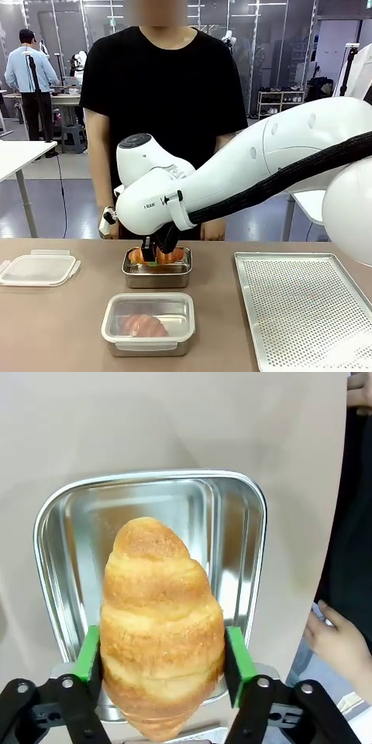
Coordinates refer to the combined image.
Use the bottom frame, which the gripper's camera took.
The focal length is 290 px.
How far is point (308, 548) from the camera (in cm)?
25.2
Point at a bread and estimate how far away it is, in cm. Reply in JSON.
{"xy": [161, 616], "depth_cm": 11.0}
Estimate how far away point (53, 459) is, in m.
0.167
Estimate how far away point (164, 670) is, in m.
0.108
